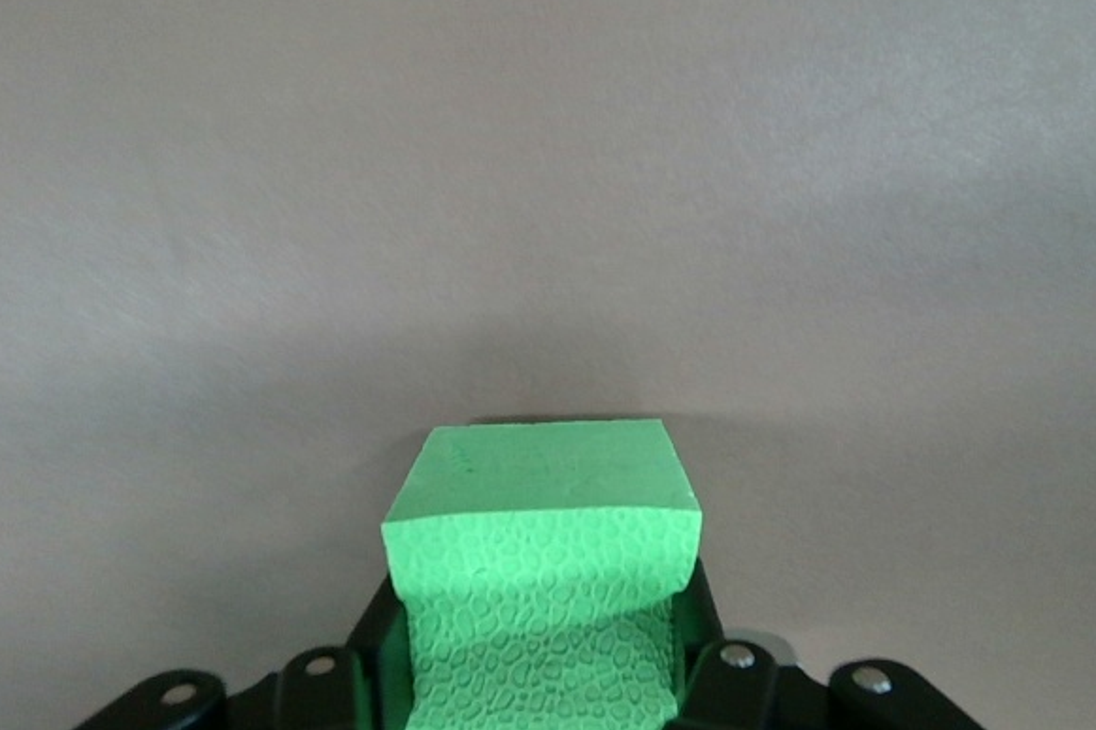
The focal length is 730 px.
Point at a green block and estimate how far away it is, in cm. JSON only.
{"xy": [542, 540], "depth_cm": 13.2}
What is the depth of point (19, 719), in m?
0.214
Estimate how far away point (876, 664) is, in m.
0.107
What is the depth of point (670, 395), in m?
0.201
